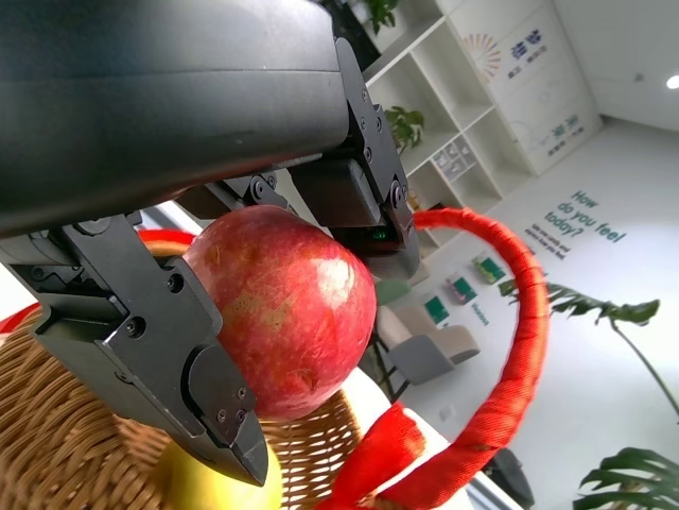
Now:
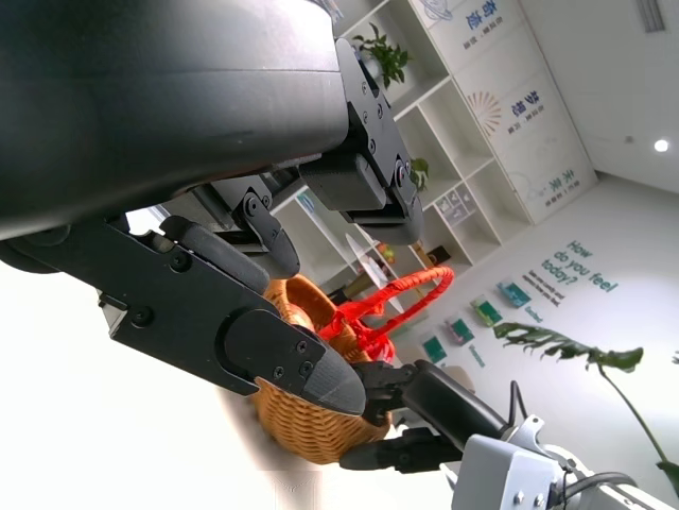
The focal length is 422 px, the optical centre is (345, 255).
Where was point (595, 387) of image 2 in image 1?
[603, 341]
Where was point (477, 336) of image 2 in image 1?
[480, 294]
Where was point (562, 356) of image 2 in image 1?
[574, 312]
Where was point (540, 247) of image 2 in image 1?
[543, 199]
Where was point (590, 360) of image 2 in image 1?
[602, 315]
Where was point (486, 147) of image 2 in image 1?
[485, 94]
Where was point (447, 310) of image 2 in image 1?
[448, 269]
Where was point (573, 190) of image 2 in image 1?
[577, 137]
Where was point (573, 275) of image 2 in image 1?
[578, 227]
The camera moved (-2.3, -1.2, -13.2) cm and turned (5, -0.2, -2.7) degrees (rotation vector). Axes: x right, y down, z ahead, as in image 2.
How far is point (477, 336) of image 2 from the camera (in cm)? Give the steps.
Match in image 1: (480, 294)
Lens distortion: small
Corrected for the turn = (480, 294) rotated by (-5, 0.2, 2.7) degrees = (480, 338)
Parallax in x = 480 - 477 = 3 px, too small to triangulate
Depth ~ 336.7 cm
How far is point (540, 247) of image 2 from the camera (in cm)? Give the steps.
Match in image 1: (543, 199)
Lens distortion: small
Corrected for the turn = (543, 199) rotated by (-5, 0.2, 2.7) degrees = (545, 245)
Parallax in x = 545 - 540 = 5 px, too small to triangulate
Depth ~ 362.1 cm
